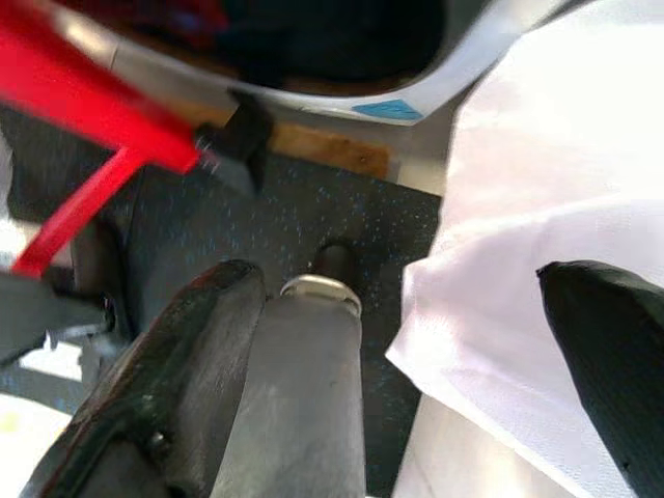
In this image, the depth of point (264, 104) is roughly 26.3 inches.
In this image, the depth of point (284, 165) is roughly 23.8 inches.
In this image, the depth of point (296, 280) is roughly 11.0 inches.
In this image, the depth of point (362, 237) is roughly 24.3 inches.
